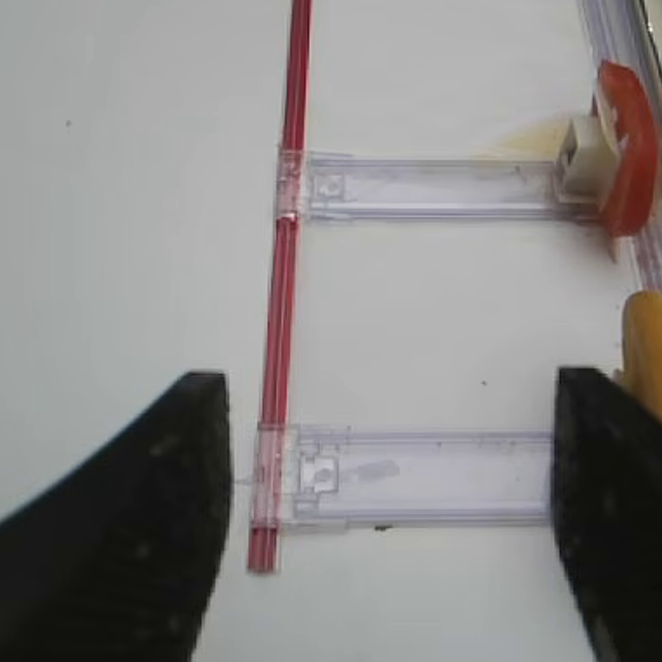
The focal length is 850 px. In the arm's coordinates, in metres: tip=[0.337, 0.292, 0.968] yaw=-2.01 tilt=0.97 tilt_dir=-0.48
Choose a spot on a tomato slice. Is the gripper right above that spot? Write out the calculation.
Tomato slice: pixel (626, 207)
Where the gripper would land: (357, 658)
Offset right in the picture ≈ 0.111 m
Offset up in the picture ≈ 0.165 m
Picture right, in the arm's axes = (cos(yaw), sin(yaw)) = (cos(-2.01), sin(-2.01)) = (-0.425, -0.905)
Picture up, in the arm's axes = (-sin(yaw), cos(yaw)) = (0.905, -0.425)
Move = offset right × picture right + offset up × picture up = 0.111 × (-0.425, -0.905) + 0.165 × (0.905, -0.425) = (0.102, -0.171) m
New position = tip + move = (0.337, 0.292) + (0.102, -0.171) = (0.439, 0.121) m
Distance to move = √(0.102² + (-0.171)²) = 0.199 m
Lined up (within 0.02 m)? 0.199 ≥ 0.02, so no
